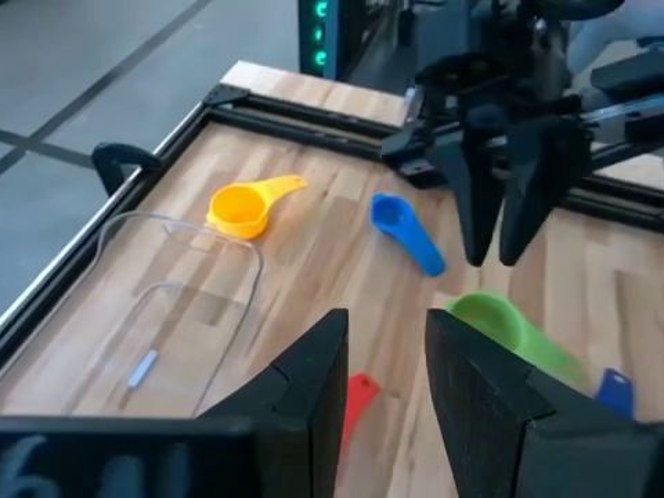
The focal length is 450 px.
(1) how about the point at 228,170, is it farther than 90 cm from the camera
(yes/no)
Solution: No
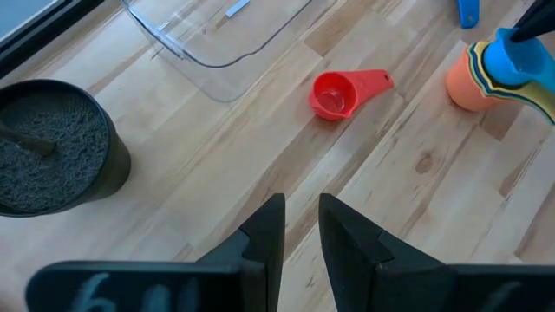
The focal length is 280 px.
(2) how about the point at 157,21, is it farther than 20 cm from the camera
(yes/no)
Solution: Yes
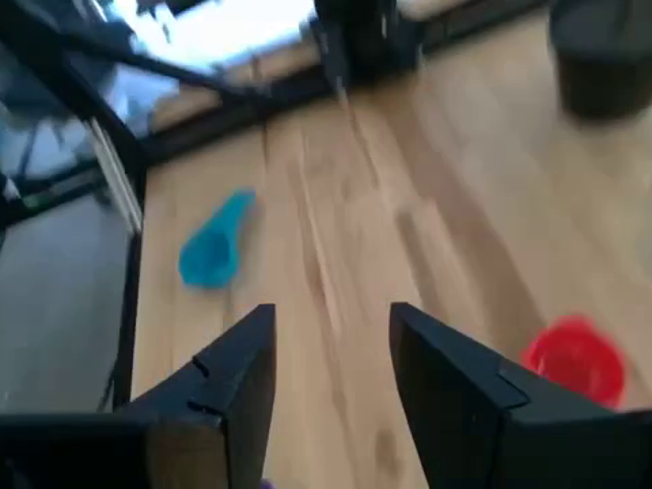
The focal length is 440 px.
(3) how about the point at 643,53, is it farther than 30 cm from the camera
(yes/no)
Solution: Yes
